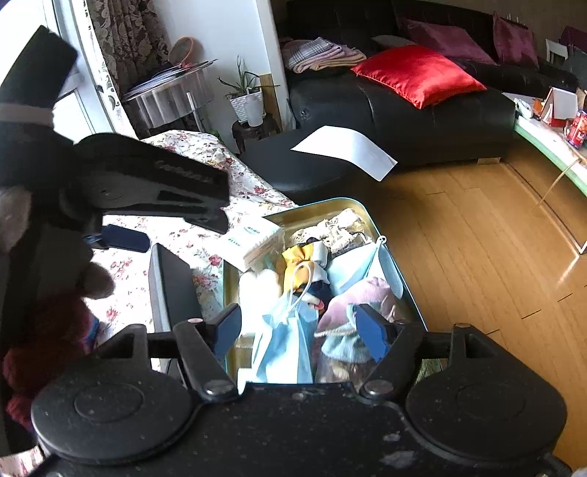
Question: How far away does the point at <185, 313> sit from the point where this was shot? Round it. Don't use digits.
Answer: Twenty-six centimetres

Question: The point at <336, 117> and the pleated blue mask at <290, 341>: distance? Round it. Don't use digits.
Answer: Eighty-one centimetres

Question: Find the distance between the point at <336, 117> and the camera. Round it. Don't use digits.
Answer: Eighty-three centimetres

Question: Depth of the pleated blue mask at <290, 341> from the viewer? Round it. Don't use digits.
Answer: Twenty centimetres

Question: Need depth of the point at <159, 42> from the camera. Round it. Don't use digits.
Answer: Eighty-two centimetres

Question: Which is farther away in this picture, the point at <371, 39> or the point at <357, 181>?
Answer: The point at <371, 39>

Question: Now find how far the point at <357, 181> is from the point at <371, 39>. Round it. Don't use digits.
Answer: One hundred sixty-three centimetres

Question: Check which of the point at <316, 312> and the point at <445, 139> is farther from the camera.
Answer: The point at <445, 139>

